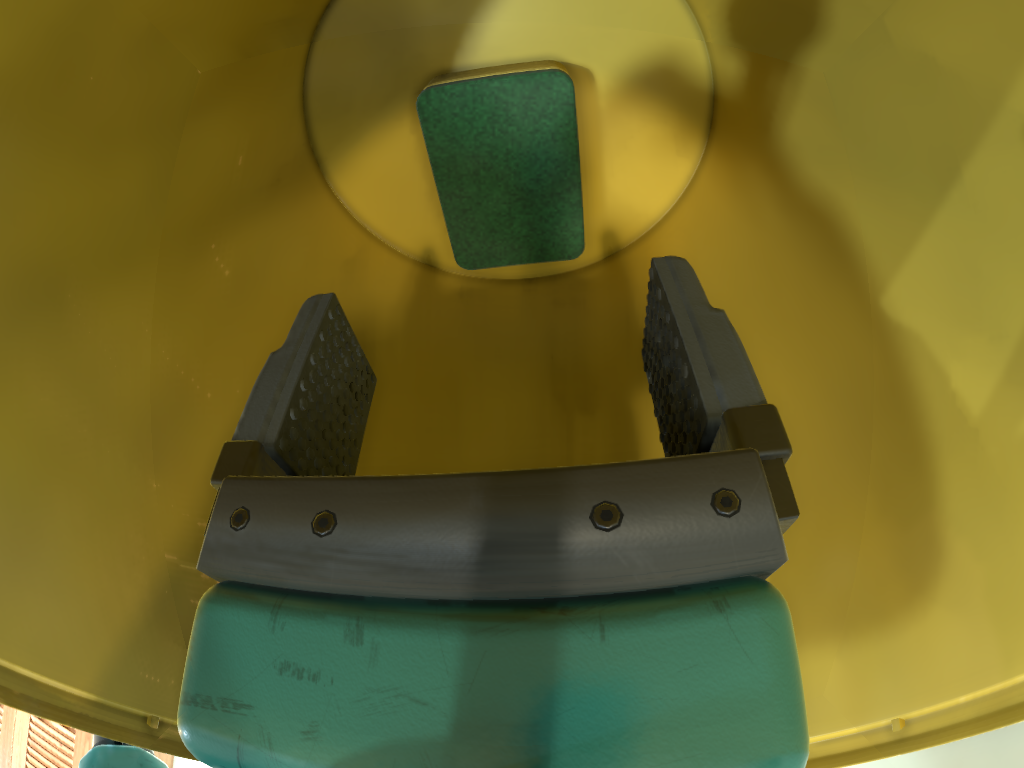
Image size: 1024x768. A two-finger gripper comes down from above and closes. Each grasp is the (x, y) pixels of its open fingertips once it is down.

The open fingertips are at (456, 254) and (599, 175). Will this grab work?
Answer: No

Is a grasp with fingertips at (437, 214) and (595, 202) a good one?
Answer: Yes

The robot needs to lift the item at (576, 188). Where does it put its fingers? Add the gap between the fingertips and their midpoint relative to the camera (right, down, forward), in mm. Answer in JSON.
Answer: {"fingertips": [[421, 172], [597, 150]], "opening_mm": 87, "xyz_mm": [-2, -108, 204]}

